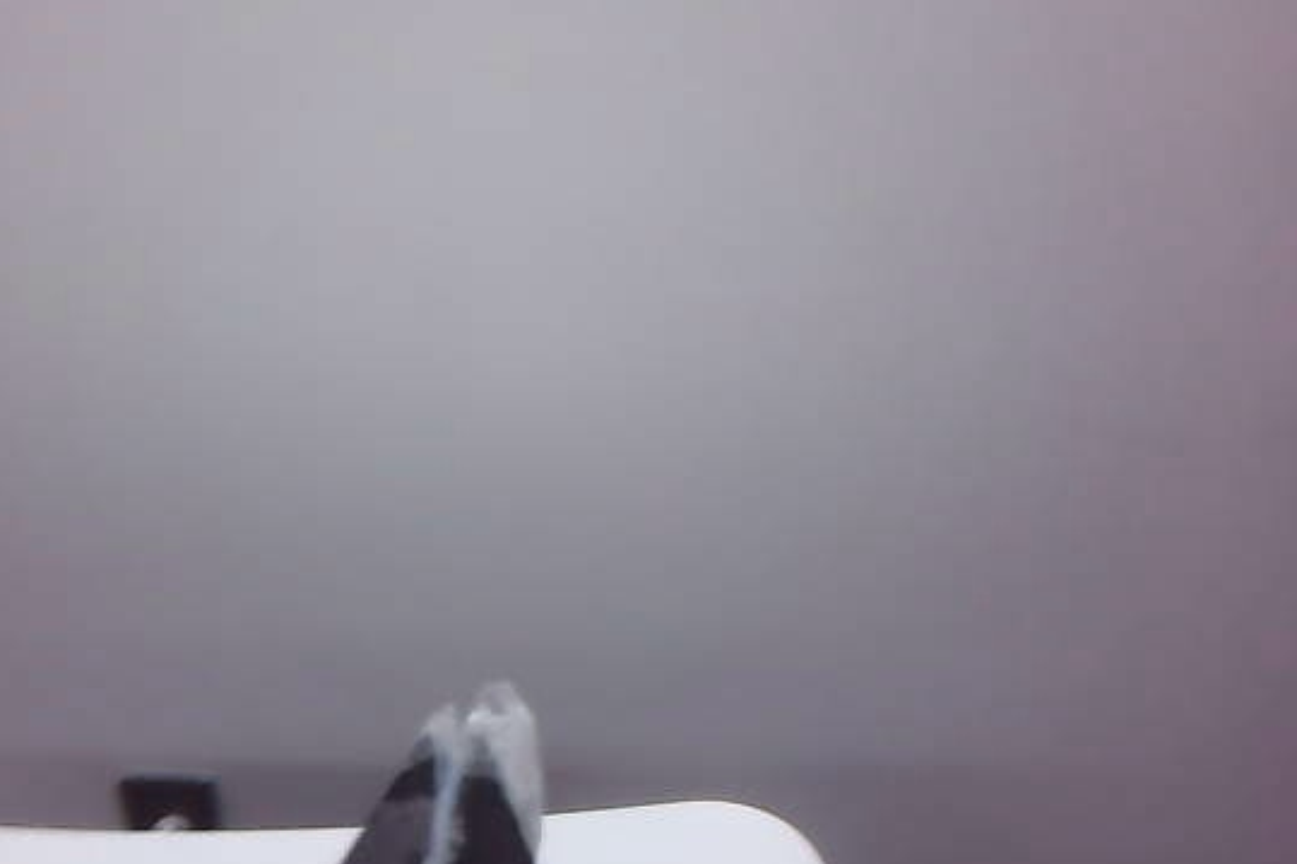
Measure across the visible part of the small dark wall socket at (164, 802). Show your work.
Actual span ≈ 9.2 cm
Edges: (121, 802), (217, 802)
Span in the image = 217 − 121 = 96 px
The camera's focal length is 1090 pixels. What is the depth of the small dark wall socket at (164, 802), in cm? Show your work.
Depth = focal length × actual span ÷ span in the image = 1090 × 9.2 ÷ 96 = 104.5 cm
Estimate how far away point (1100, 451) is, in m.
0.765
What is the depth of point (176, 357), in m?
0.840
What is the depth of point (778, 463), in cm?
80.2
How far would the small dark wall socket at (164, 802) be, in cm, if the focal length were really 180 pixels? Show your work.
Depth = focal length × actual span ÷ span in the image = 180 × 9.2 ÷ 96 = 17.2 cm
